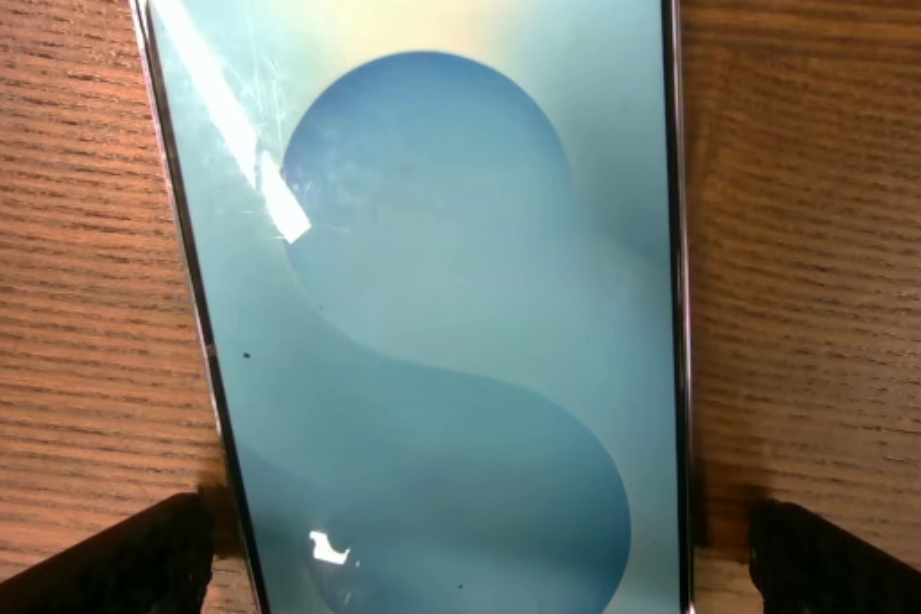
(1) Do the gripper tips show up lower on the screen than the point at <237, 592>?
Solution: no
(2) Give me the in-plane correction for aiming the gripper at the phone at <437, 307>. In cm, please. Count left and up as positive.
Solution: (+1, +4)
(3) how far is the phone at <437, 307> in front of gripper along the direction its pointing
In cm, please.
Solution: 1
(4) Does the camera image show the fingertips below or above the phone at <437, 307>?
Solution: below
